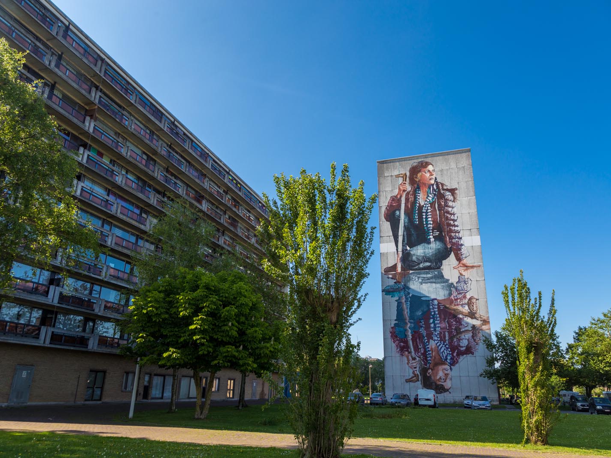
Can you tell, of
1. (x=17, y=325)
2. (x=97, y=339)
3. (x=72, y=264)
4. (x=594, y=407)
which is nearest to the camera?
(x=72, y=264)

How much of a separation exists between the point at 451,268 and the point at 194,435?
168ft

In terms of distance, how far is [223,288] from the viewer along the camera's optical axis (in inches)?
984

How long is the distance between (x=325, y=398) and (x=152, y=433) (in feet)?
34.3

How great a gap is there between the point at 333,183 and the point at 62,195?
45.4 ft

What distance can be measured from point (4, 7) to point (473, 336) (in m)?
61.6

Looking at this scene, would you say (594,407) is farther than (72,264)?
Yes

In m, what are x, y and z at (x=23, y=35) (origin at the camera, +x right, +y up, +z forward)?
(-20.01, 13.73, 29.35)

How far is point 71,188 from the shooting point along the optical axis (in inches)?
863

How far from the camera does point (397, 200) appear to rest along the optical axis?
218ft

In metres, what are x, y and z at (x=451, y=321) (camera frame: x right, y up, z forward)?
(21.00, -13.33, 58.86)

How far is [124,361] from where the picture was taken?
37.0 metres

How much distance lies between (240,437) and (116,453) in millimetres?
6543

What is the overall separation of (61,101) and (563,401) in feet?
214

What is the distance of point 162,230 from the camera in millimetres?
32154

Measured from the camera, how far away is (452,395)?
56461 mm

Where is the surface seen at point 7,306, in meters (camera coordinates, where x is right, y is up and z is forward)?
(-19.88, -5.18, 27.54)

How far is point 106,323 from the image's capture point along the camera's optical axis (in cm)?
3526

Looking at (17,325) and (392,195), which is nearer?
(17,325)

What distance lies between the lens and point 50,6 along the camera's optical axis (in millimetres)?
31378

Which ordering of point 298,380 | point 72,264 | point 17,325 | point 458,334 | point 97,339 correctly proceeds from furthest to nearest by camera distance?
point 458,334 > point 97,339 > point 17,325 > point 72,264 > point 298,380

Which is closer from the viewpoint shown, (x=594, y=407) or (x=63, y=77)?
(x=63, y=77)

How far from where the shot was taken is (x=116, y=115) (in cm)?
3673
